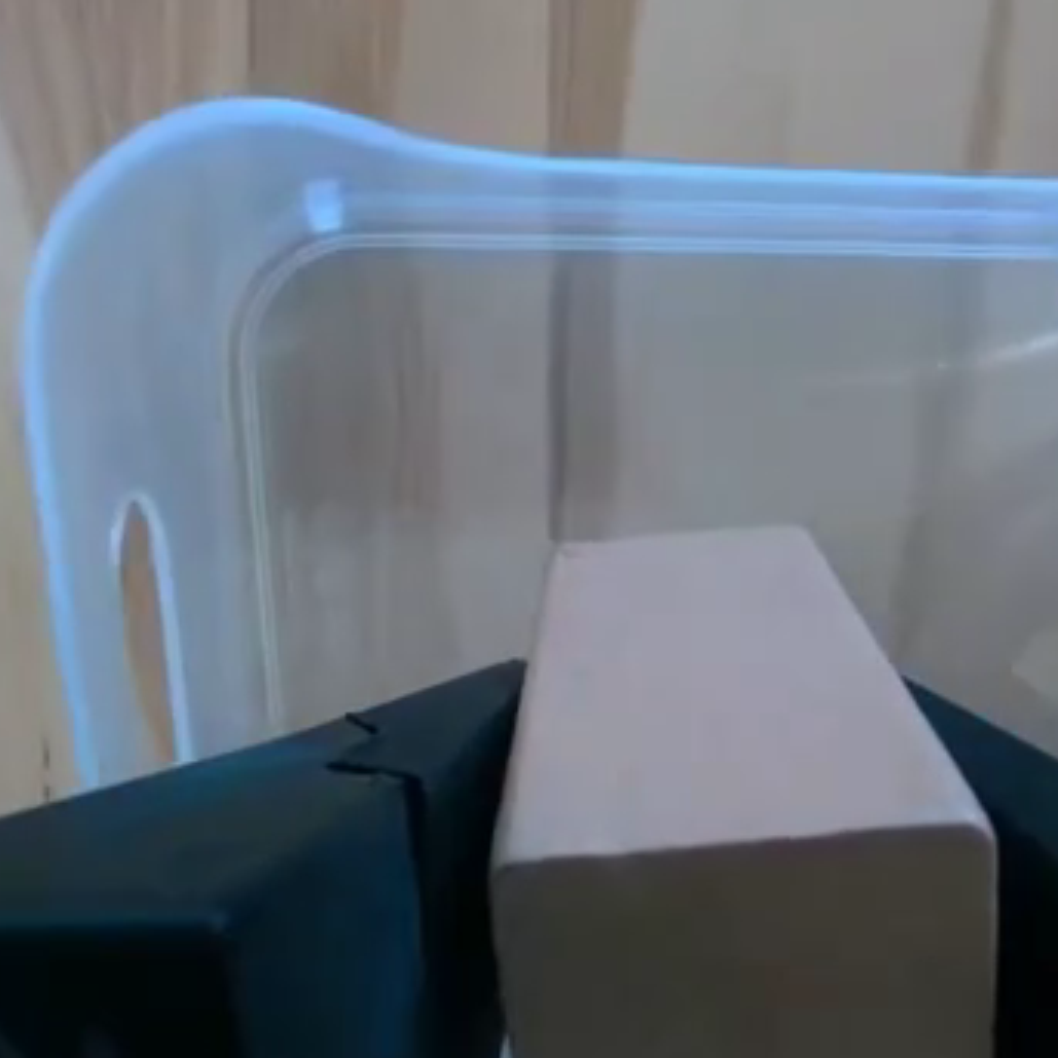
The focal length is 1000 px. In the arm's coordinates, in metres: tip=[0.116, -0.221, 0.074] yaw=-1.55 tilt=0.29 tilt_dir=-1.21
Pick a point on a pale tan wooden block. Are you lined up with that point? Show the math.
Pale tan wooden block: at (748, 883)
Spot straight below the gripper: (534, 532)
Offset right in the image ~ -0.014 m (measured parallel to the ground, though from here the point appears right of the landing spot)
Offset up in the image ~ 0.009 m (measured parallel to the ground, though from here the point appears below the landing spot)
Image right, in the arm's axes = (cos(yaw), sin(yaw)) = (cos(-1.55), sin(-1.55)) = (0.021, -1.000)
Image up, in the arm's axes = (-sin(yaw), cos(yaw)) = (1.000, 0.021)
Move = offset right * image right + offset up * image up = -0.014 * (0.021, -1.000) + 0.009 * (1.000, 0.021) = (0.009, 0.014) m
Goal = tip + move = (0.116, -0.221) + (0.009, 0.014) = (0.125, -0.207) m
Length of the move = sqrt(0.009**2 + 0.014**2) = 0.017 m
Lined up (within 0.02 m)? 0.017 < 0.02, so yes
